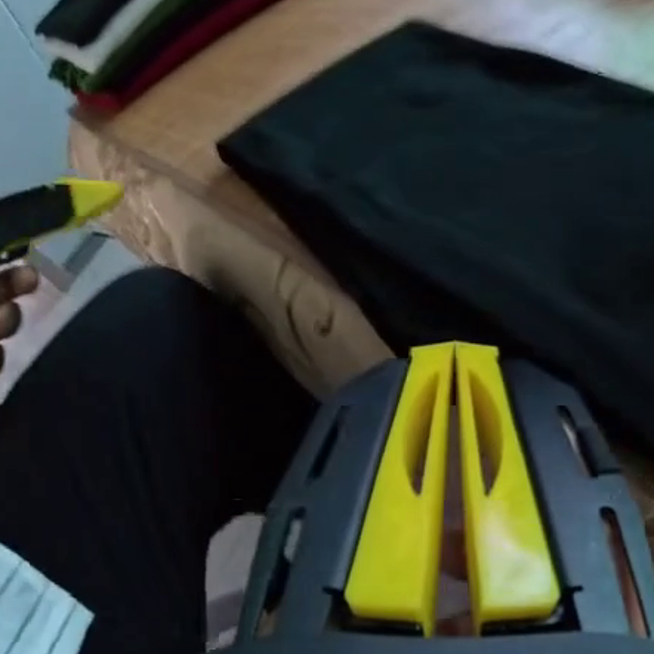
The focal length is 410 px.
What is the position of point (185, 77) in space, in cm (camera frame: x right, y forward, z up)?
(-21.7, 52.6, 34.1)

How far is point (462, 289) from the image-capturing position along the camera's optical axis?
18.5 cm

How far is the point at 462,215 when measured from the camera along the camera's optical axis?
21.4 cm

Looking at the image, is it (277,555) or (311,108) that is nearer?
(277,555)

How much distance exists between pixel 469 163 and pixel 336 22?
14.72 inches

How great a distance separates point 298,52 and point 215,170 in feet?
0.69

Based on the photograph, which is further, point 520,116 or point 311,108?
point 311,108

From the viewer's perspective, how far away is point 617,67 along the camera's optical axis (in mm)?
266

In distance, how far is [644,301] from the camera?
152 mm

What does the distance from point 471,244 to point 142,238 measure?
1.391ft

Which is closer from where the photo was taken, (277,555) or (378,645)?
(378,645)

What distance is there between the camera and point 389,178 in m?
0.25

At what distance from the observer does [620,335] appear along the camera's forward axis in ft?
0.49

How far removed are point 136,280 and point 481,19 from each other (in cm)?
42.3

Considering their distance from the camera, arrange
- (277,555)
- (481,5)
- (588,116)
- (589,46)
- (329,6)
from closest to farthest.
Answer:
(277,555), (588,116), (589,46), (481,5), (329,6)

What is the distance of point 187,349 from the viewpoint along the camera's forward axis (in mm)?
293

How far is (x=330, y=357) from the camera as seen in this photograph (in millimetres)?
279

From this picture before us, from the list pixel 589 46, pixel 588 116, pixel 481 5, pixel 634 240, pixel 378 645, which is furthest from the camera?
pixel 481 5

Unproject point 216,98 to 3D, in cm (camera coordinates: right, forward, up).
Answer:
(-13.8, 43.8, 25.4)

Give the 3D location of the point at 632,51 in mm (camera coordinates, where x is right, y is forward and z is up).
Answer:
(266, 274, 282)

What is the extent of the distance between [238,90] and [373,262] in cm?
33.3

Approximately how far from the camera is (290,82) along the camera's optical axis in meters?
0.40

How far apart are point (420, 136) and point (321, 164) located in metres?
0.07
